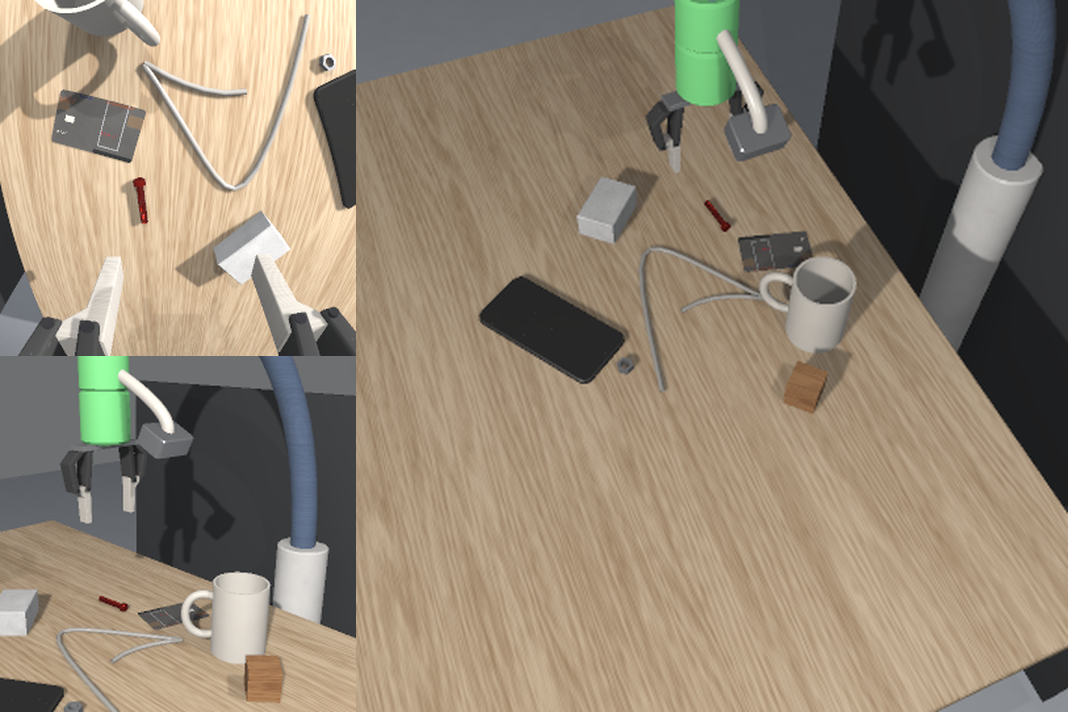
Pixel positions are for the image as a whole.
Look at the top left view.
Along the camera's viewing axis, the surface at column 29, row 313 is 1523 mm out.
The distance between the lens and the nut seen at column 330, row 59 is 212 mm.
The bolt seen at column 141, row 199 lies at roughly 252 mm from the camera.
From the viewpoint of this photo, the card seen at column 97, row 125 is 232 mm away.
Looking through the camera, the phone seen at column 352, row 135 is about 237 mm away.
